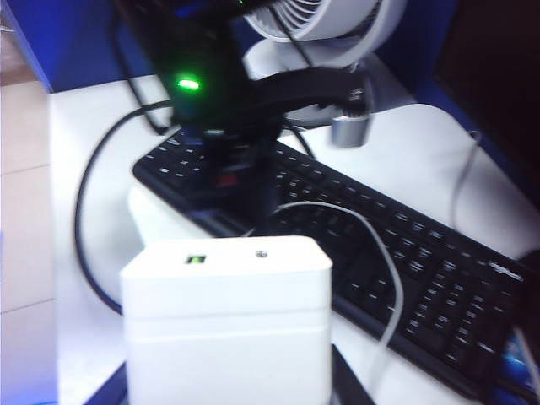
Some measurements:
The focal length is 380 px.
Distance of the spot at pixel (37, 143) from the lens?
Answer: 68.1 in
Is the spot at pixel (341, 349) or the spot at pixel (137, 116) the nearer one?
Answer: The spot at pixel (341, 349)
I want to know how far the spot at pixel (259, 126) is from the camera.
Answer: 9.9 in
